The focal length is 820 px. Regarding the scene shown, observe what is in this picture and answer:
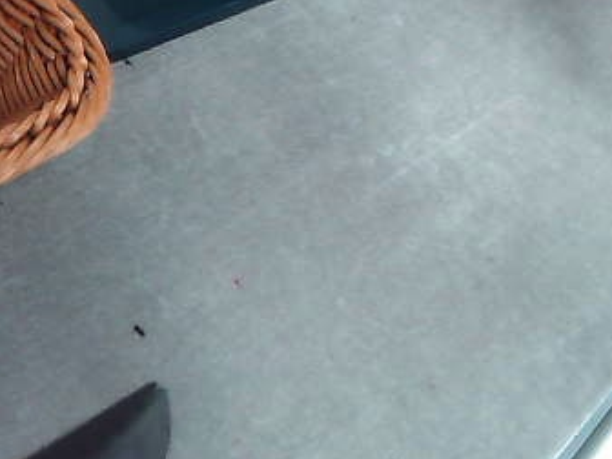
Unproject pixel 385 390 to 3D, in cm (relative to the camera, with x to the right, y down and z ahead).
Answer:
(3.4, 6.8, 35.1)

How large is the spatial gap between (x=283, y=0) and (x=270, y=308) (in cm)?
16.4

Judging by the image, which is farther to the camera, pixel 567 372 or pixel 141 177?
pixel 567 372

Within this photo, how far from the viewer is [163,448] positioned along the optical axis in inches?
4.99

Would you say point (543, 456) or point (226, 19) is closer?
point (543, 456)

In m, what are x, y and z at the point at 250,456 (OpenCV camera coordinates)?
(-0.020, 0.086, 0.324)

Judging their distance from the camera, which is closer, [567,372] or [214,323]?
[214,323]

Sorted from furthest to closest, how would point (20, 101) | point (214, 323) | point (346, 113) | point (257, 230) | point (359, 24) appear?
1. point (359, 24)
2. point (346, 113)
3. point (257, 230)
4. point (214, 323)
5. point (20, 101)

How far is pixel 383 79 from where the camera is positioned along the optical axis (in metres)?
0.419

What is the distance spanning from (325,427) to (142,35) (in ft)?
0.616

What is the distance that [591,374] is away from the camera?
0.386 metres

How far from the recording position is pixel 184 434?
12.59 inches

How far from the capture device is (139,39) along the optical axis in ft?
1.234

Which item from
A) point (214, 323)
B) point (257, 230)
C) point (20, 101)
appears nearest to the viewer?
point (20, 101)

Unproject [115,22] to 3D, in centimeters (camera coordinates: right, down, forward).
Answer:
(-8.2, -9.1, 37.6)

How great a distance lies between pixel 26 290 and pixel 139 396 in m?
0.218

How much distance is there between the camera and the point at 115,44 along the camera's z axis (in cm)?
37.0

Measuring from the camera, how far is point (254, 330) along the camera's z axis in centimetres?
34.4

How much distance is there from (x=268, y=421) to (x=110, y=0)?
19.7 centimetres

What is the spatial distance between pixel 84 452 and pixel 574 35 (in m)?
0.445

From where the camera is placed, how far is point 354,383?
34.8 centimetres

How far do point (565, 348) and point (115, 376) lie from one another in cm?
20.5

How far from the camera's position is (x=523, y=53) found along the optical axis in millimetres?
460
